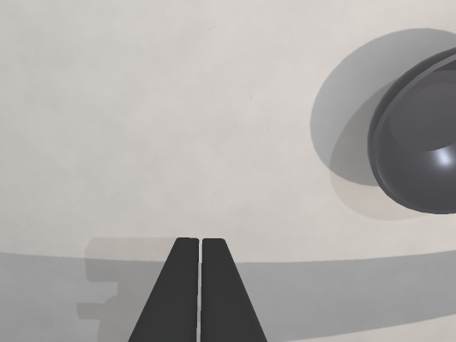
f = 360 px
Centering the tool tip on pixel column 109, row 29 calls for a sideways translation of 5.8 cm left.
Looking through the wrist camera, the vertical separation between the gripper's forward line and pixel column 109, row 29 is 2.6 cm up.
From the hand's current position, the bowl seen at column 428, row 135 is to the right.
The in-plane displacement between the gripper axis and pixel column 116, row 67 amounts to 5.7 cm left and 0.2 cm up.
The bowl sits 24.3 cm from the camera.
